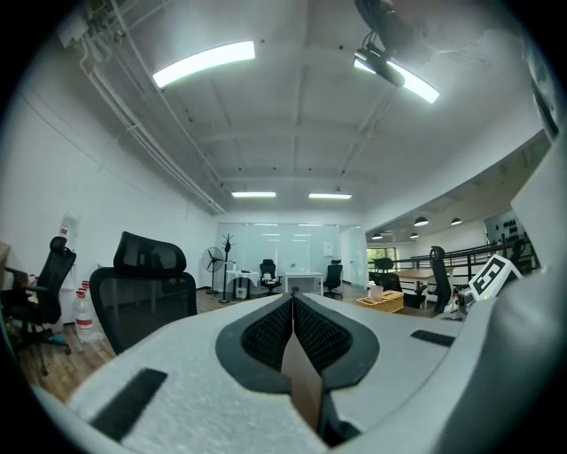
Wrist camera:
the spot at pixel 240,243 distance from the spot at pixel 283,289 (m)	2.0
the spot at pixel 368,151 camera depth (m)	2.9
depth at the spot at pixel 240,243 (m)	4.2
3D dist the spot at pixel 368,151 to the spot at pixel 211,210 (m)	5.1
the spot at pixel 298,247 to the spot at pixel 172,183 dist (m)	3.9
